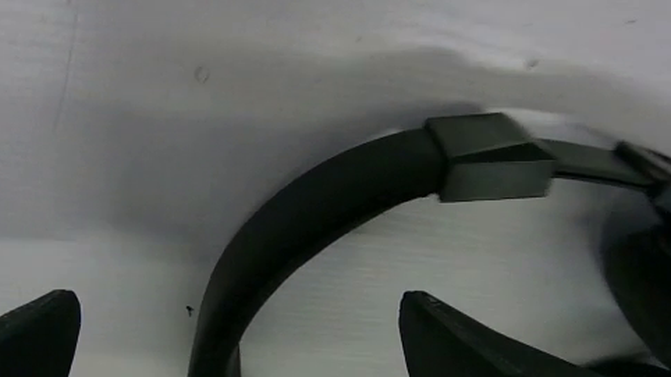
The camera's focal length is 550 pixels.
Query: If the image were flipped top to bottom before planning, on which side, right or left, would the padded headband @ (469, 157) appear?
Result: Right.
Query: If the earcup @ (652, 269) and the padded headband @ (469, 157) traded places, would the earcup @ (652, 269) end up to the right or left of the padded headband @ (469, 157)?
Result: Left.
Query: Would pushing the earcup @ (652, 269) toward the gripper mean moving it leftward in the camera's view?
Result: Yes.
